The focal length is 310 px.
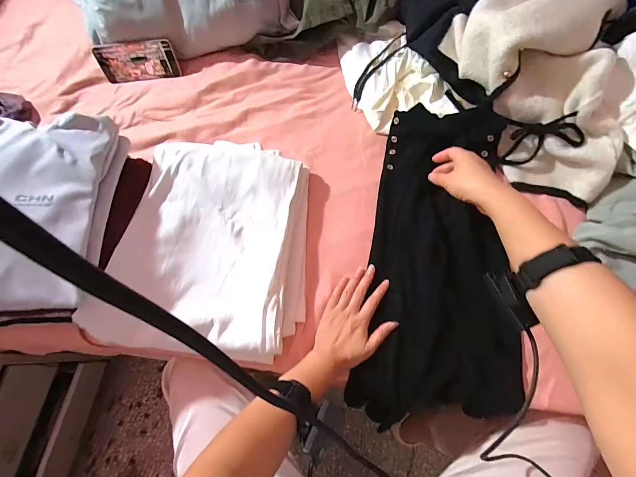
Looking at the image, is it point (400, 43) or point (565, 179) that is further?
point (400, 43)

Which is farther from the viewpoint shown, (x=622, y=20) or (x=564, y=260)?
(x=622, y=20)

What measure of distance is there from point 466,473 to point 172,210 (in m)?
0.62

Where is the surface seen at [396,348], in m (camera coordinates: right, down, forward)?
(0.125, 0.174, 0.489)

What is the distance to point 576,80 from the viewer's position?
50.1 cm

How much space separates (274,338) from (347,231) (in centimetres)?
22.2

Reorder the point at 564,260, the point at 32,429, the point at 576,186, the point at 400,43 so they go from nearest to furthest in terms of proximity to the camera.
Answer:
the point at 564,260 < the point at 576,186 < the point at 400,43 < the point at 32,429

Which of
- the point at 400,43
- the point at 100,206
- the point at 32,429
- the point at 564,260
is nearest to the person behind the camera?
the point at 564,260

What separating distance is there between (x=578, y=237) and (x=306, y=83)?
1.961 feet

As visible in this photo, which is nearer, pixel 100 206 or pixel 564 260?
pixel 564 260

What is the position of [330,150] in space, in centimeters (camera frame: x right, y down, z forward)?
(2.6, -17.9, 62.3)

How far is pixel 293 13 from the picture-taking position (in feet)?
2.32

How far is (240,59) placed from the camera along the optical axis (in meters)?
0.73

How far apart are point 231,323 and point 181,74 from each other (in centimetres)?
61.0

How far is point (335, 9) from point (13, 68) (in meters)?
0.91

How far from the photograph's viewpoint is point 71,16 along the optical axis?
94.3cm

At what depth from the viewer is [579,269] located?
0.27m

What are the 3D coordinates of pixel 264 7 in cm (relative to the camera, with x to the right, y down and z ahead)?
(-11.7, -50.0, 66.7)

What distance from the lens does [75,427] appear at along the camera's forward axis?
2.897ft

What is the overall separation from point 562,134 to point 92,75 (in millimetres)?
1016

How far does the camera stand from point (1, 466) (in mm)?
725

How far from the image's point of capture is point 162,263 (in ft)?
1.60

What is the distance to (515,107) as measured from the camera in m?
0.53
